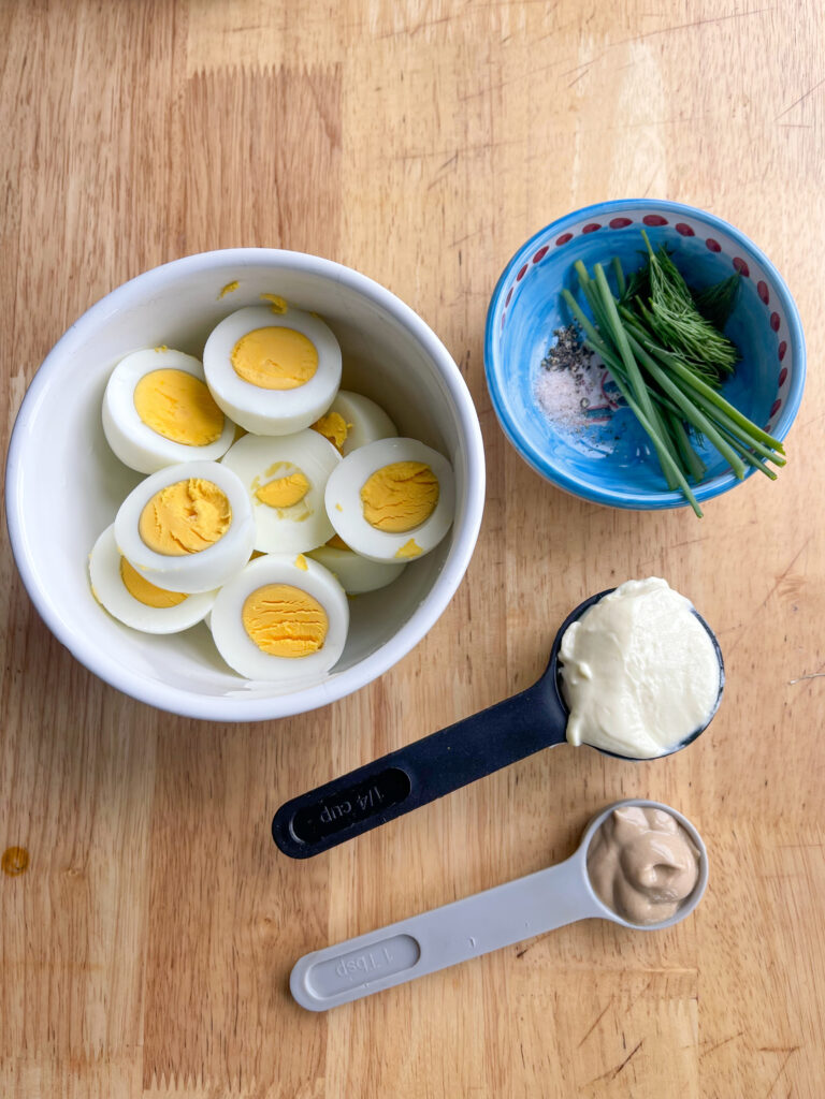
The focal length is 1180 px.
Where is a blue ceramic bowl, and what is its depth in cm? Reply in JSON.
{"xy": [607, 423], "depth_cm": 42.6}
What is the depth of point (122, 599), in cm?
36.9
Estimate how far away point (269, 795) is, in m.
0.413
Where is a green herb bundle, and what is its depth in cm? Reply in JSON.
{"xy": [672, 365], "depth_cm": 41.2}
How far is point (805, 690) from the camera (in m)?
0.418
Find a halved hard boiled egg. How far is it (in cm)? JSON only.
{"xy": [187, 527], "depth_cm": 36.3}
